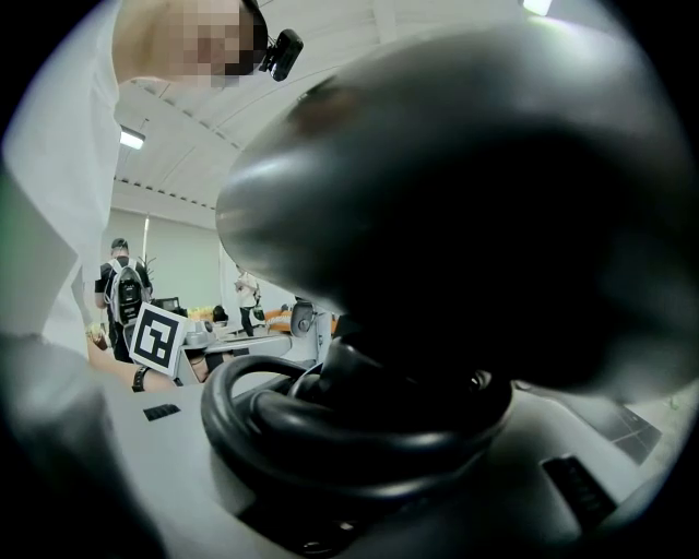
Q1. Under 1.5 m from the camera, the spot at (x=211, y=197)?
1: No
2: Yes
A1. 1

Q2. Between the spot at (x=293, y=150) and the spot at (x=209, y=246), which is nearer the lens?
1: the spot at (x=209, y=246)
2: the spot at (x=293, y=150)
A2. 2

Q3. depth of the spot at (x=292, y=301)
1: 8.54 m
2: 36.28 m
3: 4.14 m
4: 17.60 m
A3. 3

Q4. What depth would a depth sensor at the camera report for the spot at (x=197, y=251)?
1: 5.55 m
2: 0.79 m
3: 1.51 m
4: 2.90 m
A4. 4

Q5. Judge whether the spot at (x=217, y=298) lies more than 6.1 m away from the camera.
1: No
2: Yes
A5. 1

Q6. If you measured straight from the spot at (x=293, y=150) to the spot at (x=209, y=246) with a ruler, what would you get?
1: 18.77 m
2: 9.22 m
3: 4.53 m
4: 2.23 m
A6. 3

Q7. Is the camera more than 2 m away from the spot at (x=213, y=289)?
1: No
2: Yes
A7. 2

